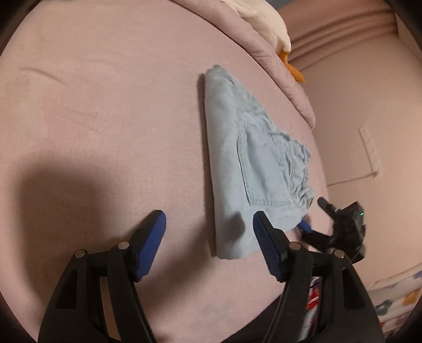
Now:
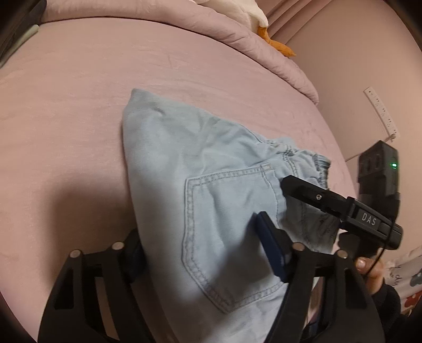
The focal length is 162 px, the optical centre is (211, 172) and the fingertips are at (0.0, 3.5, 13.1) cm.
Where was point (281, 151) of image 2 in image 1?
[283, 133]
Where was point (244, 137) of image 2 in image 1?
[264, 116]
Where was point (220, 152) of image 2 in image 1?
[251, 118]
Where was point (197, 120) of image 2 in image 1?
[247, 94]
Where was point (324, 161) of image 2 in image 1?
[307, 151]
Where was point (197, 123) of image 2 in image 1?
[246, 96]
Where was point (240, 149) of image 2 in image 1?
[261, 123]
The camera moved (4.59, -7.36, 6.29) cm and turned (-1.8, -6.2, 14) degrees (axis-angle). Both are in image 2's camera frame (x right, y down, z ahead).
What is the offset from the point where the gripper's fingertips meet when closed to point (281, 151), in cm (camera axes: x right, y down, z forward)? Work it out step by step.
In image 1: (283, 133)
Lens distortion: too large to triangulate
Depth by eye ≈ 15.6 cm
Right of the camera ≈ 7.2 cm
Down from the camera ≈ -2.2 cm
From the fingertips = (right, down, depth) − fingertips = (7.2, -2.2, 15.6) − (0.0, 3.5, 13.1) = (7.2, -5.7, 2.5) cm
Between the fingers? no
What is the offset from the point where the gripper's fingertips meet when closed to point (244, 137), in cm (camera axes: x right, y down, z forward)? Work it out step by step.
In image 1: (264, 116)
Lens distortion: too large to triangulate
Depth by eye ≈ 14.2 cm
Right of the camera ≈ 3.0 cm
Down from the camera ≈ -3.2 cm
From the fingertips = (right, down, depth) − fingertips = (3.0, -3.2, 14.2) − (0.0, 3.5, 13.1) = (3.0, -6.7, 1.1) cm
Between the fingers? no
